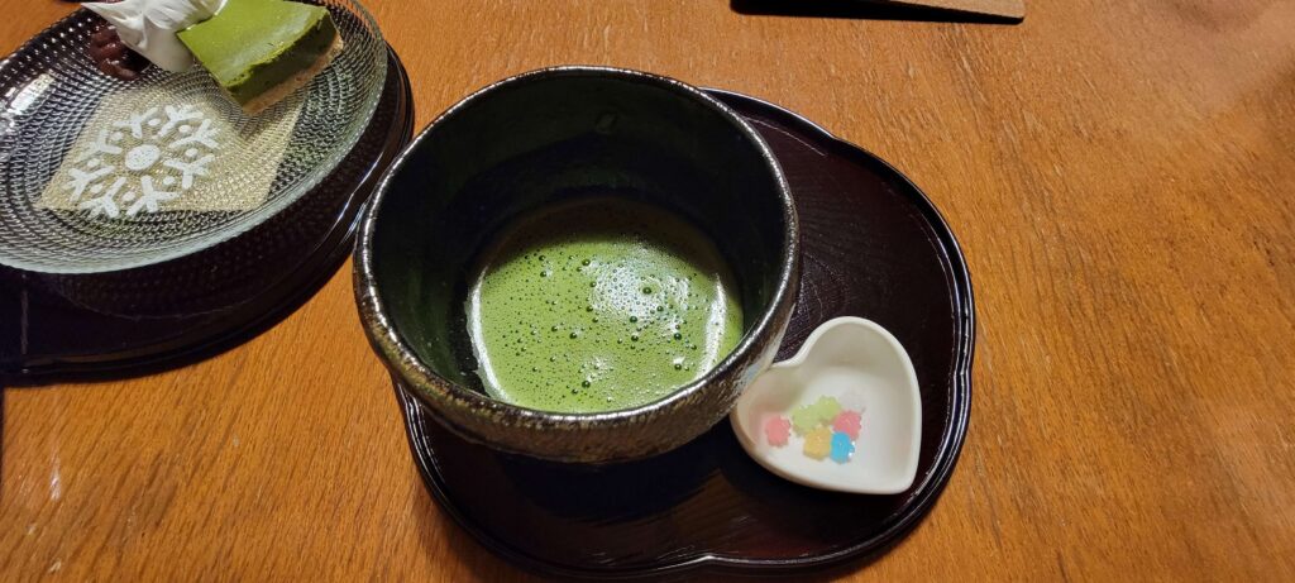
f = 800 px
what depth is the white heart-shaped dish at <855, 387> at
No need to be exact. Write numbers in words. Two hundred forty-five millimetres
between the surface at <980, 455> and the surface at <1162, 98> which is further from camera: The surface at <1162, 98>
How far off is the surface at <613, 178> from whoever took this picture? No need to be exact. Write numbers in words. Two hundred seventy-two millimetres
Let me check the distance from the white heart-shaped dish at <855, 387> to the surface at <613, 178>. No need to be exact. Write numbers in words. One hundred five millimetres
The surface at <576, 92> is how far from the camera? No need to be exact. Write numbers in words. Two hundred forty-one millimetres
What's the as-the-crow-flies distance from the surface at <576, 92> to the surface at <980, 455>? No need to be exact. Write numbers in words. One hundred sixty-six millimetres
